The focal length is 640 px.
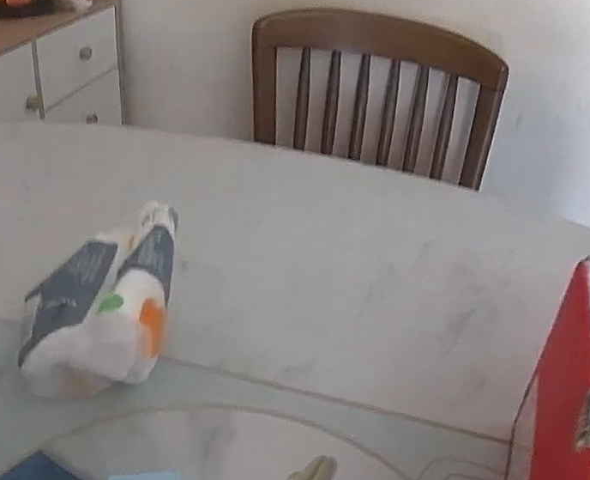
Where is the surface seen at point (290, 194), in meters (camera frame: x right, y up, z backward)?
(-0.003, 0.038, -0.526)

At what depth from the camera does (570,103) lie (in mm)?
1104

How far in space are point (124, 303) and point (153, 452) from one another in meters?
0.077

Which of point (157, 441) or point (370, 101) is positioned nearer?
point (157, 441)

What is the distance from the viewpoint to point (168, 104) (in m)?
1.297

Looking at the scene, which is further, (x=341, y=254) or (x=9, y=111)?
(x=9, y=111)

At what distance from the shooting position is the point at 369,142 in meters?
1.217

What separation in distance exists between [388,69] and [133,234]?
90.0 cm

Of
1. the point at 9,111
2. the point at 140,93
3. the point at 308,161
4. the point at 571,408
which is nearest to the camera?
the point at 571,408

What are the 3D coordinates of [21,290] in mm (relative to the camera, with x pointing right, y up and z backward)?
(-178, -29, -391)

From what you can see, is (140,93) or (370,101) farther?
(140,93)

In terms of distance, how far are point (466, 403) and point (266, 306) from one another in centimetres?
13.6

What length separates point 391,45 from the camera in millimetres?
1095

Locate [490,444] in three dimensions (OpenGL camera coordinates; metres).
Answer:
(0.106, -0.103, -0.316)

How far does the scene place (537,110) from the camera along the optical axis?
112.8 cm

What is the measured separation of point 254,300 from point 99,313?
0.144 meters

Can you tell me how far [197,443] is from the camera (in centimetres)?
29.8

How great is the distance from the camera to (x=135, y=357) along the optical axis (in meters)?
0.281

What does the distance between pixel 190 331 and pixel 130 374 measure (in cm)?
8.4

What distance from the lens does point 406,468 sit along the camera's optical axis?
29.7 centimetres

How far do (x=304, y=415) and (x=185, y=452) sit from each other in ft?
0.217

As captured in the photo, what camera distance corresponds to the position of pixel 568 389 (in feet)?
0.750

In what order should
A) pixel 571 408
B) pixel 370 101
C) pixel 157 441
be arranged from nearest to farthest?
pixel 571 408 → pixel 157 441 → pixel 370 101
